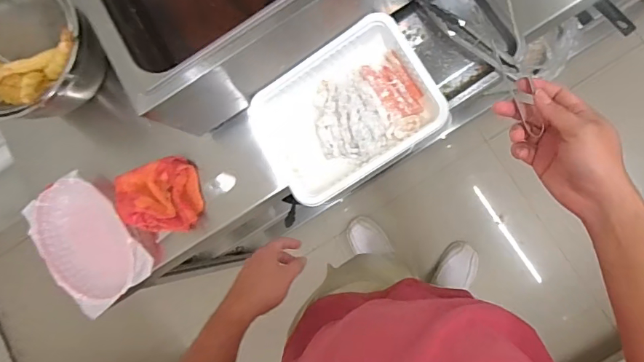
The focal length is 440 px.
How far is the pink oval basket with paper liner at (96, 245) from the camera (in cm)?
71.3
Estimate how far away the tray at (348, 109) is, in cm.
66.5
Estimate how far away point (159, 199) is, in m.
0.668
